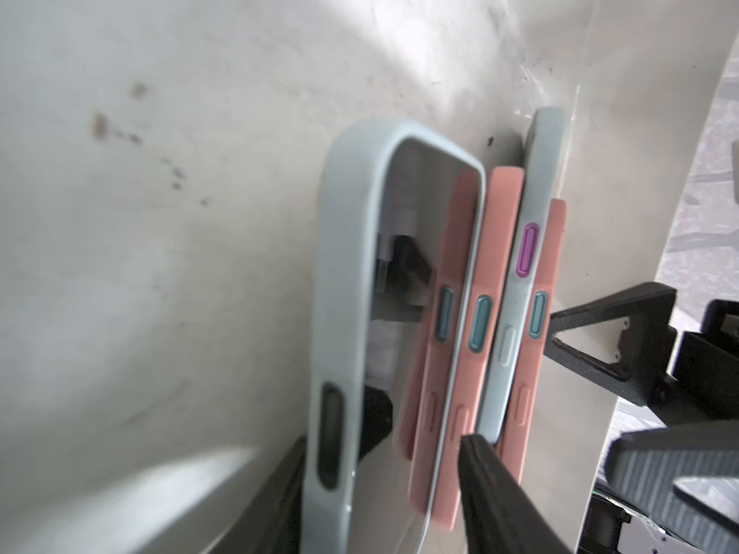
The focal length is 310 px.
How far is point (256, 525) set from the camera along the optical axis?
63mm

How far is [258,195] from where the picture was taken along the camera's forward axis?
0.066 m

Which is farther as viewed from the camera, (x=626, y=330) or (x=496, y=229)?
(x=626, y=330)

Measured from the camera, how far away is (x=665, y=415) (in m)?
0.160

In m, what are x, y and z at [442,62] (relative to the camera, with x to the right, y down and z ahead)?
(0.023, -0.063, 0.095)

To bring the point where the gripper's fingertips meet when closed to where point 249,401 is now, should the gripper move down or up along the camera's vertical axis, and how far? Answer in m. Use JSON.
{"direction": "up", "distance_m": 0.021}

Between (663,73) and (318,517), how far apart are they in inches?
9.36

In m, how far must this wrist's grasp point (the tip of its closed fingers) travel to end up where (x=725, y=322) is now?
0.184

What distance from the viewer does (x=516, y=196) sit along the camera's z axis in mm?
100

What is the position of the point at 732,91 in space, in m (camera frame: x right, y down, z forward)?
(0.499, -0.239, 0.390)

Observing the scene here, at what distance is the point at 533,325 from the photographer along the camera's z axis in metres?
0.114

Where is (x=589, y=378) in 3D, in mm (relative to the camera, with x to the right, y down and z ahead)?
(132, 57, 177)

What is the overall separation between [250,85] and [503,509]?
9.3cm

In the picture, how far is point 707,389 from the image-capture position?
0.145 meters

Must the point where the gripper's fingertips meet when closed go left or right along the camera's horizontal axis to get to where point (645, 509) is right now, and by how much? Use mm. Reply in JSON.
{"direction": "right", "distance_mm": 74}

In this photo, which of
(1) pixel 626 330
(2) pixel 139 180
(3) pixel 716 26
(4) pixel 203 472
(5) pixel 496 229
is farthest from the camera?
(1) pixel 626 330

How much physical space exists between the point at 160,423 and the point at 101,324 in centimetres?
2.3

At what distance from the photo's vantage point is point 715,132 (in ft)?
1.355

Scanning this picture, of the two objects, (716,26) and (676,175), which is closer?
(716,26)

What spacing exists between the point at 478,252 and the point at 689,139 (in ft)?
0.583

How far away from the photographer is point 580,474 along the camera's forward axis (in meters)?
0.212

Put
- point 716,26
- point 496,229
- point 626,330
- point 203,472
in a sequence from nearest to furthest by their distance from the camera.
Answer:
point 203,472 → point 496,229 → point 716,26 → point 626,330

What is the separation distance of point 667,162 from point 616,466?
0.188 metres

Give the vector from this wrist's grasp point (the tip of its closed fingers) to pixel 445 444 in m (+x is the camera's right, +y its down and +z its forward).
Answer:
(0.022, 0.008, 0.019)

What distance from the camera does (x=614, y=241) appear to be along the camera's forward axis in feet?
0.680

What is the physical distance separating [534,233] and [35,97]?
11.7 cm

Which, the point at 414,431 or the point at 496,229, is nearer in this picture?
the point at 496,229
